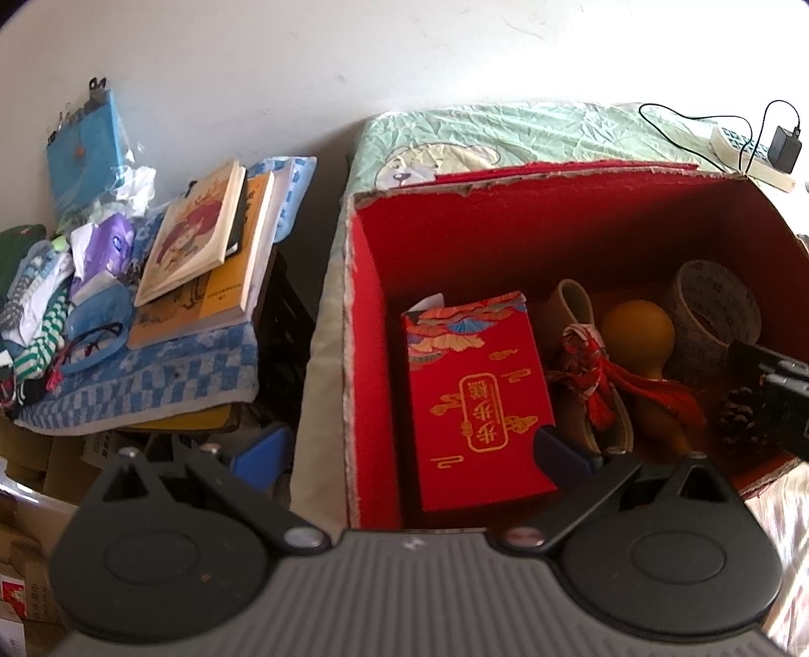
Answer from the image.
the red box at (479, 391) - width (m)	0.080
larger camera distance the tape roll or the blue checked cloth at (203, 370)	blue checked cloth
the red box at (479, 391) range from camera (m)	0.219
